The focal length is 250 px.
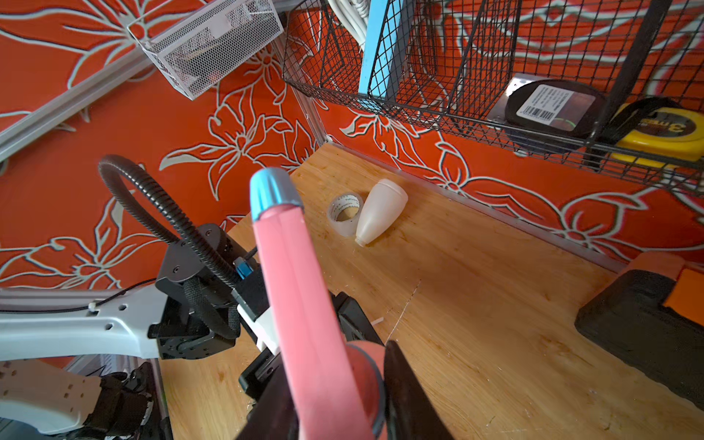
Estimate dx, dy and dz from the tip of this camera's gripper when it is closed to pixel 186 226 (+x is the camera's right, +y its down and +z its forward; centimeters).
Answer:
(-10.0, -4.4, 6.1)

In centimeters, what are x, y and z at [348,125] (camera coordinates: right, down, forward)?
(1.2, -25.0, 74.1)

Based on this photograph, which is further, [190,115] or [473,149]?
[190,115]

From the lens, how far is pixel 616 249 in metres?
0.40

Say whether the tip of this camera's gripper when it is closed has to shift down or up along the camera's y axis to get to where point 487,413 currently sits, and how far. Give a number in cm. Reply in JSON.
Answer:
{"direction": "down", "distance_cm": 20.6}

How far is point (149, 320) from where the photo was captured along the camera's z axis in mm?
252

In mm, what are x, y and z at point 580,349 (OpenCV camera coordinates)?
(331, 177, 345)

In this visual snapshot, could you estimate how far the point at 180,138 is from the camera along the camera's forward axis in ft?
2.07

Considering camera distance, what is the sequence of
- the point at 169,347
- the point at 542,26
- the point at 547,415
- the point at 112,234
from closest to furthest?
the point at 169,347 < the point at 542,26 < the point at 547,415 < the point at 112,234

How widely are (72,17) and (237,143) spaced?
1.187ft

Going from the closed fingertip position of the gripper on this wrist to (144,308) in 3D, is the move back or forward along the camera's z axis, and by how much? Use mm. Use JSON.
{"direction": "forward", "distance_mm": 162}

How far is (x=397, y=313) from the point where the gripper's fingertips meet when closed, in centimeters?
39.2

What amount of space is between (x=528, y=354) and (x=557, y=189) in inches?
9.68

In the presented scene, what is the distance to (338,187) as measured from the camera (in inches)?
27.86

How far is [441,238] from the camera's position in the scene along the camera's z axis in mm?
512

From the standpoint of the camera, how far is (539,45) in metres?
0.30

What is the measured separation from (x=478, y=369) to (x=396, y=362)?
0.39 m

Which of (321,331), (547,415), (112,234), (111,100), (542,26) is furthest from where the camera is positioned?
(112,234)

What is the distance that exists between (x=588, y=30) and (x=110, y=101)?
0.80m

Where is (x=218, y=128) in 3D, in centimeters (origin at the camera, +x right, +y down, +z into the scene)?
(-34.7, -22.2, 68.1)

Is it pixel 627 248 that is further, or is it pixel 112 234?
pixel 112 234

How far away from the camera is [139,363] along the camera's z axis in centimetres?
58.3

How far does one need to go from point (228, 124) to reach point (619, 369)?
887 millimetres

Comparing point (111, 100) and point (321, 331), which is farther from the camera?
point (111, 100)

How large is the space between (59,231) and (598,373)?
1013 mm

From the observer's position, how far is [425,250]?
50.9 cm

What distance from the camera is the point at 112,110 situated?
20.87 inches
